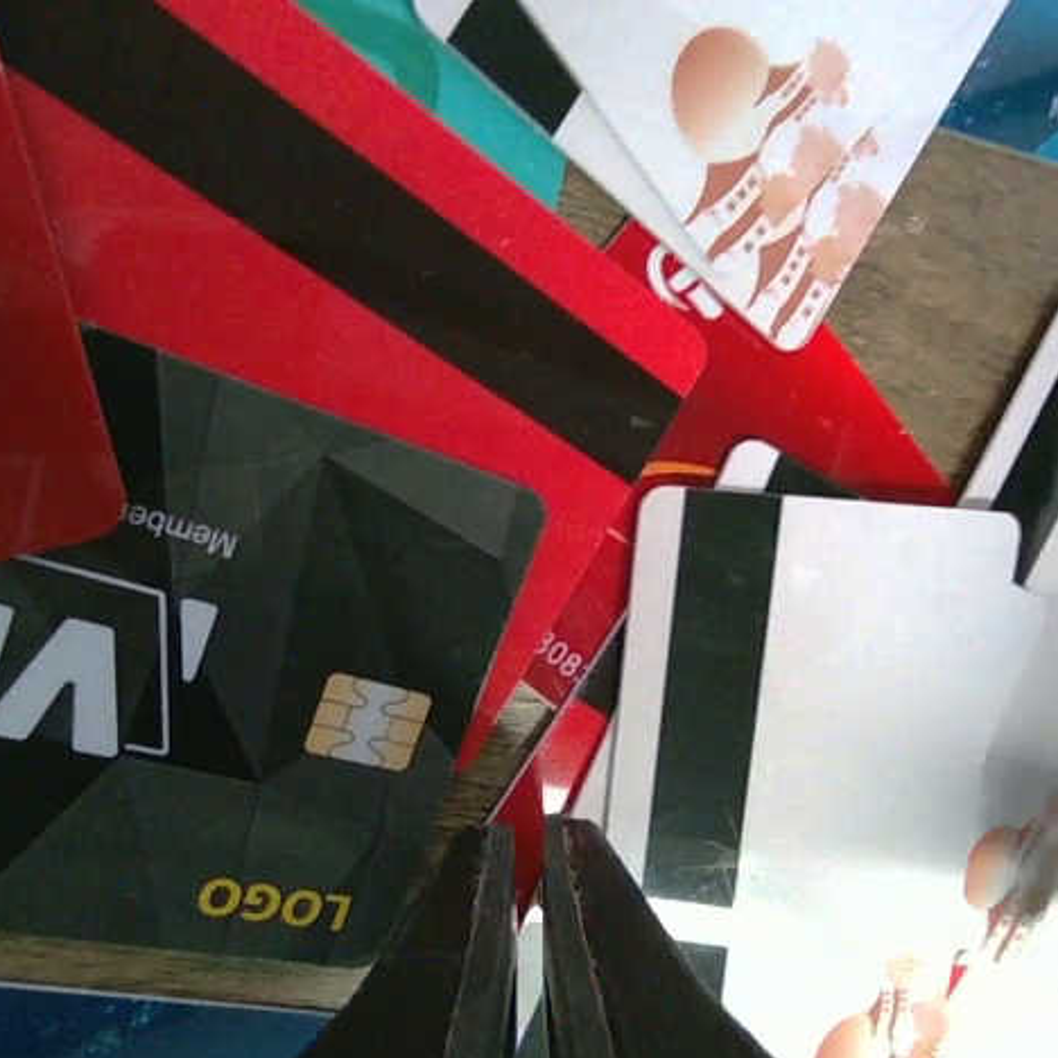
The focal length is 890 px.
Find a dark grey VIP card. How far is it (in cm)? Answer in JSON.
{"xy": [177, 733], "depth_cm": 8.1}
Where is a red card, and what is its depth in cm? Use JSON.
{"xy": [276, 254], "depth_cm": 7.6}
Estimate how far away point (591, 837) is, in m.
0.085
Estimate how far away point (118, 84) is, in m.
0.070
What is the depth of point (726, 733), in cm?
10.3
